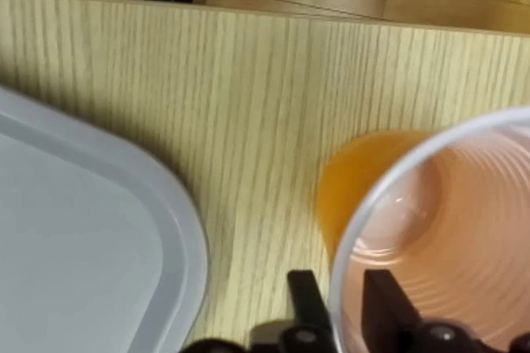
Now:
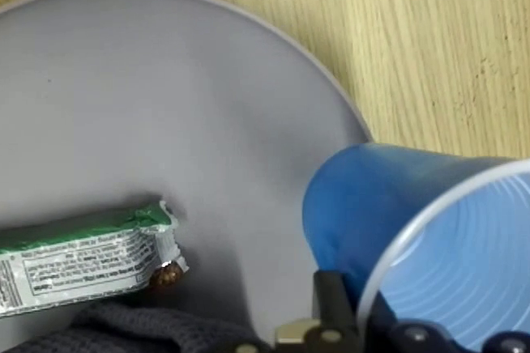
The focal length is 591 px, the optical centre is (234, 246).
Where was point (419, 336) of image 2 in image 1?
on the gripper
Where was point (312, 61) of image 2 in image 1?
out of view
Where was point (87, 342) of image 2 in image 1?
out of view
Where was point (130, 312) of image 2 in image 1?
out of view
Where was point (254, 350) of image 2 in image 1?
on the gripper
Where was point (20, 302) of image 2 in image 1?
out of view
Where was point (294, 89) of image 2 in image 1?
out of view
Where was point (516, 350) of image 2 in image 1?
on the gripper
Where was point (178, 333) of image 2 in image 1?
out of view
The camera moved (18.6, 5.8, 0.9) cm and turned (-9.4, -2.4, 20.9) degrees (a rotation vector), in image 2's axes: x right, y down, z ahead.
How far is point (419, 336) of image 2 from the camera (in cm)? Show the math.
In image 1: it moves with the camera, so can't triangulate
Depth by eye ≈ 12.7 cm
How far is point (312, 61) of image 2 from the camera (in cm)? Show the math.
In image 1: out of view, so can't triangulate
Depth by eye ≈ 27.2 cm
